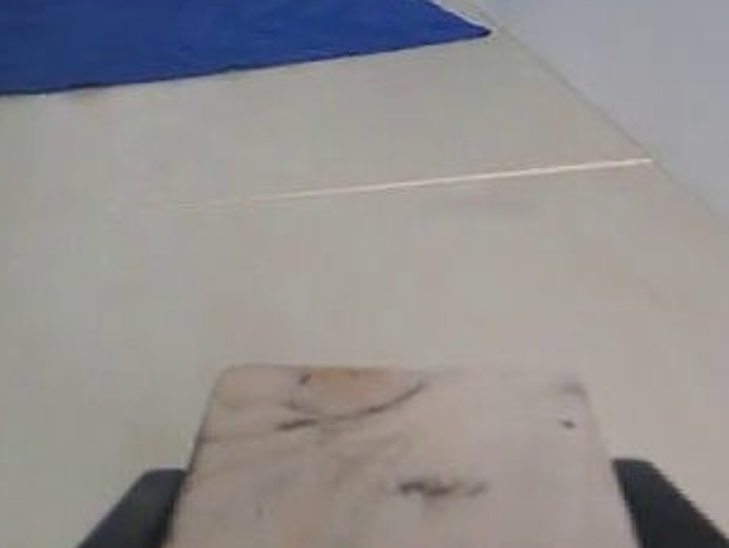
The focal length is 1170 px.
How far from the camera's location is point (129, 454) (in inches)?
23.85

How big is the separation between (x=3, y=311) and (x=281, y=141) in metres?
0.316

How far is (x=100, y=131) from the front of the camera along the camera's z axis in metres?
0.996

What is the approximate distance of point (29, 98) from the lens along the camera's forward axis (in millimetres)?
1069

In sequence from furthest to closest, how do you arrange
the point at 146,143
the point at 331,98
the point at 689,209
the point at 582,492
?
the point at 331,98 → the point at 146,143 → the point at 689,209 → the point at 582,492

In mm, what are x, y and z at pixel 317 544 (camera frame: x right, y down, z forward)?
(-4, 22, 96)

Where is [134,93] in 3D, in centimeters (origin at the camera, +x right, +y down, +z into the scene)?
(-21.2, -16.7, 107.7)

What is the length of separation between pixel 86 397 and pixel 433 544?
57.7 cm

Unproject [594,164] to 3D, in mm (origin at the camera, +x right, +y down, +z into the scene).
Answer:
(182, -86, 917)

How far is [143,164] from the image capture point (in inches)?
36.75

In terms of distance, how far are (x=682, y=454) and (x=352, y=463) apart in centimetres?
52.1

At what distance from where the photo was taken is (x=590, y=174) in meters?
0.900

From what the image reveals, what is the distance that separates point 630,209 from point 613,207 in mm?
12

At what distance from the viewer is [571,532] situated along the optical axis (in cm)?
9.7

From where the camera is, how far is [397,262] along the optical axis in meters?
0.782

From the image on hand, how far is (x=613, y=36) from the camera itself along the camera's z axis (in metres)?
0.971

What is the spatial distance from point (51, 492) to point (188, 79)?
0.609m

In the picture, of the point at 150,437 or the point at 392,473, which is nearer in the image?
the point at 392,473

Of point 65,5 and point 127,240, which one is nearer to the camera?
point 127,240

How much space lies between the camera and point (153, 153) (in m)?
0.953

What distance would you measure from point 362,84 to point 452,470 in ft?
3.300

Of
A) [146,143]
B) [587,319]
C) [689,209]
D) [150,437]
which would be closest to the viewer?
[150,437]
